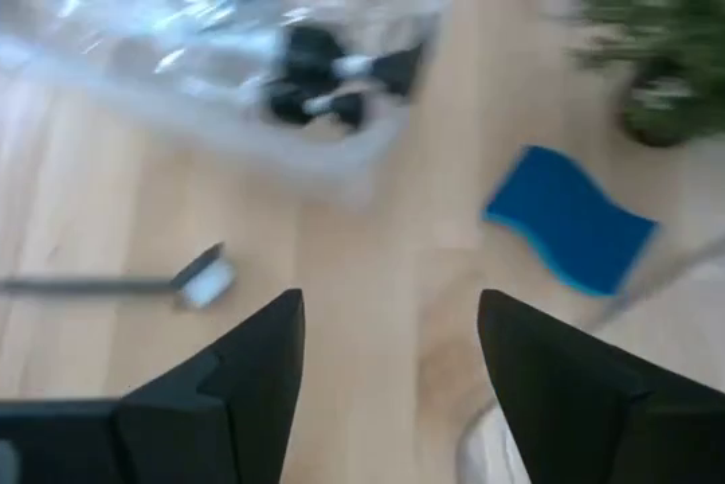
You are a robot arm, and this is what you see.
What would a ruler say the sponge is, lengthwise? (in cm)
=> The true length of the sponge, not its pixel size, is 10.8 centimetres.
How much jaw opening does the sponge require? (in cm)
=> A gripper closing on the sponge needs an opening of about 7.1 centimetres.
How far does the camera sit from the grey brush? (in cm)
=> From the lens, the grey brush is about 34.5 centimetres away.
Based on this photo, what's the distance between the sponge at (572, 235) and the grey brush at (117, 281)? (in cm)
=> A string stretched from the sponge to the grey brush would measure 34.9 centimetres.
